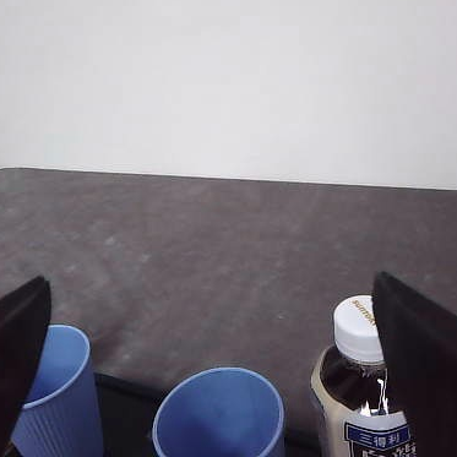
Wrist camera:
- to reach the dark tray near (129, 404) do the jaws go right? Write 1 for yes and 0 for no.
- 0
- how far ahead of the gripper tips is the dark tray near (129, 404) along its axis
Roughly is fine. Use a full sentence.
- Looking down the gripper's axis, the fingertips are behind the dark tray near (129, 404) by 28 centimetres.
